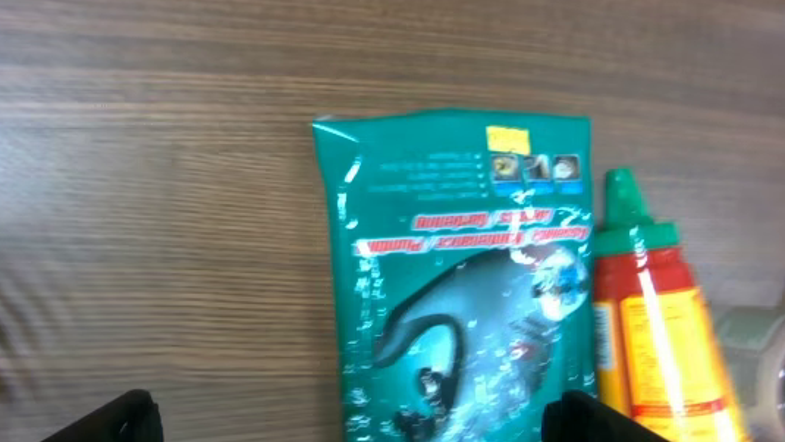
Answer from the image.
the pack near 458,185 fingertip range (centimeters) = 14
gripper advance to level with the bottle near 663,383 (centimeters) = 9
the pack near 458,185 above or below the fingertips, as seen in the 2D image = above
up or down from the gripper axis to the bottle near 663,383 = down
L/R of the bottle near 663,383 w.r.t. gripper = right
